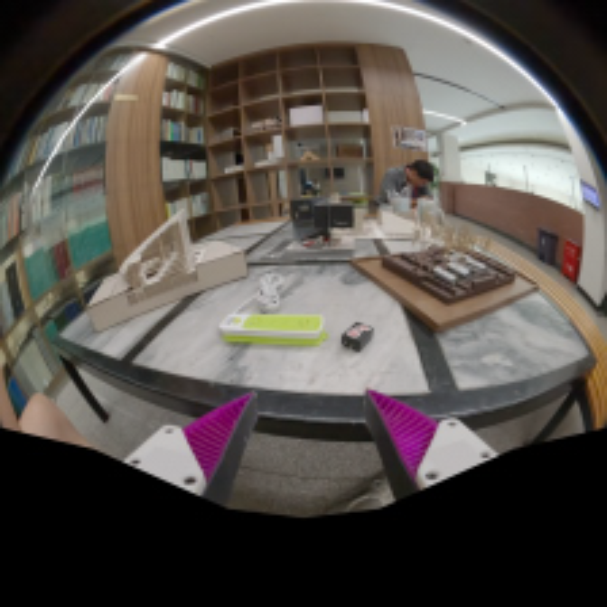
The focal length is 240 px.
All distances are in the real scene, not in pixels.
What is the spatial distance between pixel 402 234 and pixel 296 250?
583 millimetres

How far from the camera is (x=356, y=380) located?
12.97 inches

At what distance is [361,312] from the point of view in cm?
50.2

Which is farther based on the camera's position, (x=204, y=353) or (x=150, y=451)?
(x=204, y=353)

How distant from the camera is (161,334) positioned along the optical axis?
0.47m

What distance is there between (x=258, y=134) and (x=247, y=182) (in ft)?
2.31

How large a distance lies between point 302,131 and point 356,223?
7.219 ft

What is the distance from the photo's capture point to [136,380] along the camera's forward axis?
1.102 ft

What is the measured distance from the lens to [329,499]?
0.49 meters

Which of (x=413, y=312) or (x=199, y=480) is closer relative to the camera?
(x=199, y=480)

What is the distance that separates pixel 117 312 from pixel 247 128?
310.1 centimetres

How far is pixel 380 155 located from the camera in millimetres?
2347

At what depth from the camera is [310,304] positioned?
55.3 cm

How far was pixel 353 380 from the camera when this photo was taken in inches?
12.99

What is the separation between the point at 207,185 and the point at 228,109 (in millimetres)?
1169

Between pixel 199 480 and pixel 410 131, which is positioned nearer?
pixel 199 480

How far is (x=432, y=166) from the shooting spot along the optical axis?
1.61 metres

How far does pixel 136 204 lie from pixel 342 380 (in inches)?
87.31

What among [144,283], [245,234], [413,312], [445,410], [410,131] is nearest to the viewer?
[445,410]

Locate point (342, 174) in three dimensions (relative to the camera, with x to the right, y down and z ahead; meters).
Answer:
(1.051, -3.480, 5.711)

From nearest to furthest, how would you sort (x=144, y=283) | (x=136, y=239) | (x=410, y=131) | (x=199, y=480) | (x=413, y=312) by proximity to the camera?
(x=199, y=480) < (x=413, y=312) < (x=144, y=283) < (x=136, y=239) < (x=410, y=131)

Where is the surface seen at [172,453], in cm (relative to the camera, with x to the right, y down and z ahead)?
(-5.6, 6.4, 7.3)

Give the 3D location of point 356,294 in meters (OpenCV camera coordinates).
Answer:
(0.131, -0.023, 0.584)
